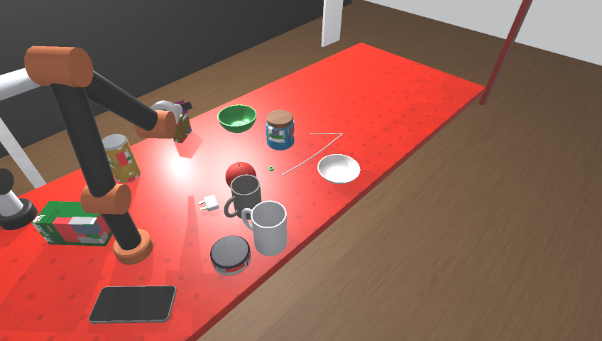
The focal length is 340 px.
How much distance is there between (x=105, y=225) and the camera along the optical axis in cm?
76.1

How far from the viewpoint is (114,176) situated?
2.977 feet

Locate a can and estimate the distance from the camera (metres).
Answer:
(231,255), 0.714 metres

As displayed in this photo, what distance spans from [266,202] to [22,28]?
8.098 feet

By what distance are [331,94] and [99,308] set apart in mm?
987

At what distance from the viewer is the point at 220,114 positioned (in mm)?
1096

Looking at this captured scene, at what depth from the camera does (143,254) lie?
731 millimetres

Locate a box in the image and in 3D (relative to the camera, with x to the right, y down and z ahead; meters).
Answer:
[71,225], at (-0.491, 0.118, 0.718)

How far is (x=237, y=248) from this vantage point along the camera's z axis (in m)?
0.73

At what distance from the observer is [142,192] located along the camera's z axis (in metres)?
0.89

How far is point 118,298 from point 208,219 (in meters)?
0.25

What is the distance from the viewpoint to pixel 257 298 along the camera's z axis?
1.66 metres

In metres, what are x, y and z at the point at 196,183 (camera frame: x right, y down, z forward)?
(-0.287, 0.036, 0.920)

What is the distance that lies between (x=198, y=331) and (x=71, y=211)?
394 millimetres

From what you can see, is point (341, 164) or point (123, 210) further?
point (341, 164)

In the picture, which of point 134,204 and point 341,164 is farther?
point 341,164

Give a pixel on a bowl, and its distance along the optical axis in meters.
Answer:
(338, 168), 0.968 meters

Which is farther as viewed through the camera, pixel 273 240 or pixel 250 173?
pixel 250 173

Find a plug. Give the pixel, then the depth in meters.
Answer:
(209, 203), 0.850 meters

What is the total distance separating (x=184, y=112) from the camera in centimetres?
86.8

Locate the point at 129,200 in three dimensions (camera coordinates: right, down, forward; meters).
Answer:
(-0.339, 0.060, 0.665)
